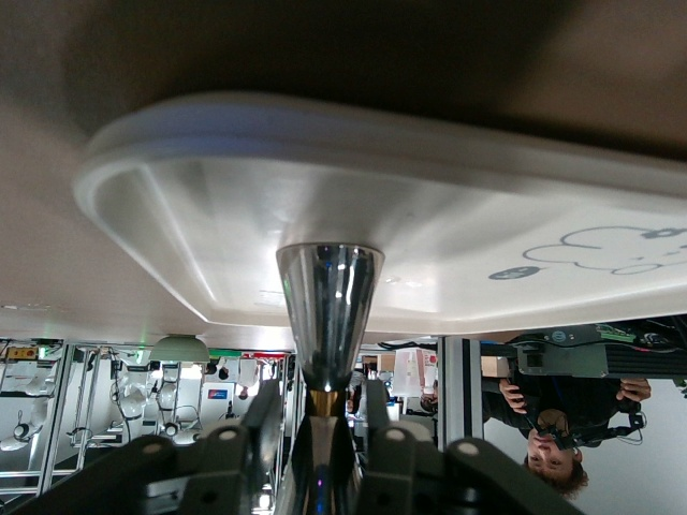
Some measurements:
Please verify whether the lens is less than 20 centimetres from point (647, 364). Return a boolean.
false
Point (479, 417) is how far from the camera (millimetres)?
501 millimetres
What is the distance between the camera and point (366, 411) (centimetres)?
13.6 centimetres
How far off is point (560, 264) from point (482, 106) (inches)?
4.4 inches
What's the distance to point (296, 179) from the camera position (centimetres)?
8.6 centimetres
